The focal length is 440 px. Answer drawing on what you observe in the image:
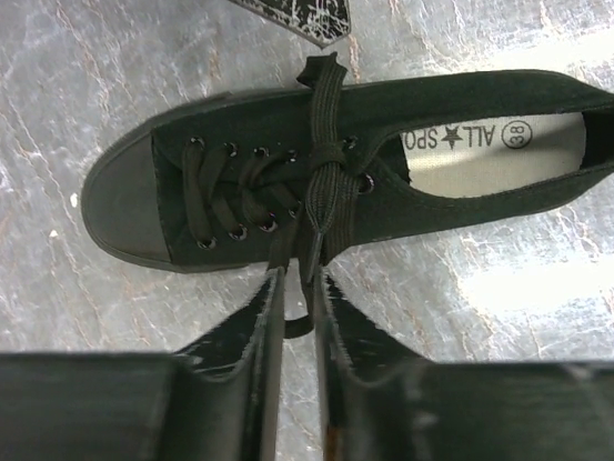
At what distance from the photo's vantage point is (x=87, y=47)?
25.7 cm

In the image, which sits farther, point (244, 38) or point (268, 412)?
point (244, 38)

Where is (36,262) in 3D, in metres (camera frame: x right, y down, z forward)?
(-0.177, 0.021, 0.281)

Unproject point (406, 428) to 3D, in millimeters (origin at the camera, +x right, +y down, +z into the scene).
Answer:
(8, 17, 37)

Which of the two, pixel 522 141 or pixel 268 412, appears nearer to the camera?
pixel 268 412

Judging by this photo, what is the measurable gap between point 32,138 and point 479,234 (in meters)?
0.273

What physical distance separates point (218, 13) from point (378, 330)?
0.212 m

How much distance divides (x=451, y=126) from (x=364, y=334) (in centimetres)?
14.3

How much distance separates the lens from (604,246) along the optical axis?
0.212 meters

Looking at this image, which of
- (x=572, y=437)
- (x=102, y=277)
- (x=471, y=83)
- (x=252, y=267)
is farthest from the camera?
(x=102, y=277)

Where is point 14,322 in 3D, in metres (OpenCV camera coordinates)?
(-0.197, 0.062, 0.289)

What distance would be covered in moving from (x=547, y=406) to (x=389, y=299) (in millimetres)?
208

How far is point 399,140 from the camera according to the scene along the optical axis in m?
0.195

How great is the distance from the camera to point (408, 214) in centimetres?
17.5

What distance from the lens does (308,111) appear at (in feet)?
0.652

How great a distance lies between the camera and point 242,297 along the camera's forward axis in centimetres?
25.3

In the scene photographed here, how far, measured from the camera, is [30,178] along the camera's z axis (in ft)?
0.902

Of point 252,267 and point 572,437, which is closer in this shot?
point 572,437

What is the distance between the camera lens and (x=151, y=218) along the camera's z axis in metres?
0.207

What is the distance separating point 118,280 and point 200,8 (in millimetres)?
168

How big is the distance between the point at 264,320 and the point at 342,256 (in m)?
0.143

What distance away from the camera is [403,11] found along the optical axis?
21.8 centimetres

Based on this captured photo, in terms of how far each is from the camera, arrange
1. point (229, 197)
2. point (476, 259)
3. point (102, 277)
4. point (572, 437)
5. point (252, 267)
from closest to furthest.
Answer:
point (572, 437), point (229, 197), point (476, 259), point (252, 267), point (102, 277)
